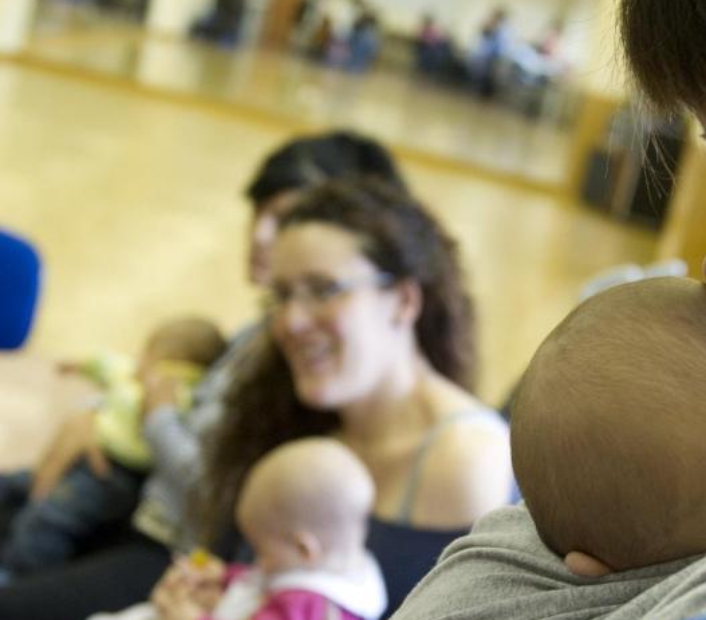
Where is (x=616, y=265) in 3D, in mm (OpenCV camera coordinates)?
(2163, -364, 13372)

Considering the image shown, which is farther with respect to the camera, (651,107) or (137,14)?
(137,14)

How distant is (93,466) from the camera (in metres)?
3.40

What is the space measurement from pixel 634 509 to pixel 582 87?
2012cm

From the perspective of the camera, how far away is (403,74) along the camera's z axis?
35.0m

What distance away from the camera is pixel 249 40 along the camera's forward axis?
109 feet

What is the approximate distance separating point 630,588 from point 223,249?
8976 mm

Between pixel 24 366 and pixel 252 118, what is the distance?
12578 millimetres

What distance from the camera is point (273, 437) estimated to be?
278 cm

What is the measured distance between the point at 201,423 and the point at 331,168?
71 cm

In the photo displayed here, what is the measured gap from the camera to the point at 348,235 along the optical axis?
2748mm

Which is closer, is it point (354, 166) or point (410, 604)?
point (410, 604)

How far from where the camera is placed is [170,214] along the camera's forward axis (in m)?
10.9

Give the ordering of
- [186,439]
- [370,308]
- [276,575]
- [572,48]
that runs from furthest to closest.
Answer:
[572,48] > [186,439] > [370,308] > [276,575]

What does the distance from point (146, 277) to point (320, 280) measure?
19.9 ft

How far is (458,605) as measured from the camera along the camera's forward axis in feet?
3.23

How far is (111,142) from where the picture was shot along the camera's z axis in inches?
552

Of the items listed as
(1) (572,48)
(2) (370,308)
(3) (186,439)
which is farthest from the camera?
(1) (572,48)

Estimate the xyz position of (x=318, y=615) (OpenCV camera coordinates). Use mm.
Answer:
(-46, 404, 2159)

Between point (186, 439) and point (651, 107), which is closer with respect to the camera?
point (651, 107)

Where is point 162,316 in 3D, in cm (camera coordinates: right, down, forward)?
(-90, 4, 789)

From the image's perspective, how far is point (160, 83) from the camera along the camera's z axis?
65.3 ft

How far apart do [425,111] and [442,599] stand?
2525 cm
